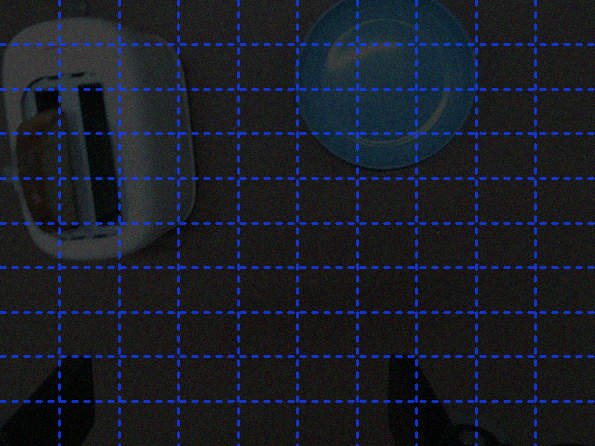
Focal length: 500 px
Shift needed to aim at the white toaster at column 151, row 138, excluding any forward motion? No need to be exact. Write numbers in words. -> one hundred three millimetres to the left; seventy millimetres up
